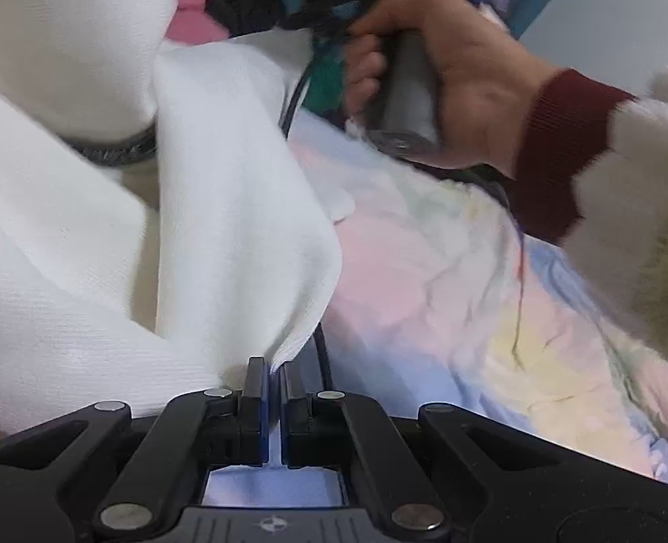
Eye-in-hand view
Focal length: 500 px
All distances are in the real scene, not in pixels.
Operator: If I drew a straight line from the spot at pixel (640, 40) to the spot at pixel (560, 273), how long would it be?
Robot: 47.5 inches
Operator: Tell me: the spot at pixel (478, 306) or the spot at pixel (224, 6), which is nearer the camera?
Robot: the spot at pixel (478, 306)
Operator: Measure the straight-line distance from the spot at pixel (224, 6) to the spot at pixel (525, 334).
Robot: 45.1 inches
Operator: depth of the spot at pixel (563, 285)
Robot: 41.3 inches
Operator: Is the spot at pixel (640, 40) farther from the camera than the spot at pixel (218, 9), or is it the other way around?
Robot: the spot at pixel (640, 40)
Operator: how far is the spot at pixel (218, 9) from the spot at pixel (563, 285) in real life
Robot: 45.0 inches
Operator: Do you think the spot at pixel (560, 273) or the spot at pixel (525, 334) is closer to the camera?
Robot: the spot at pixel (525, 334)
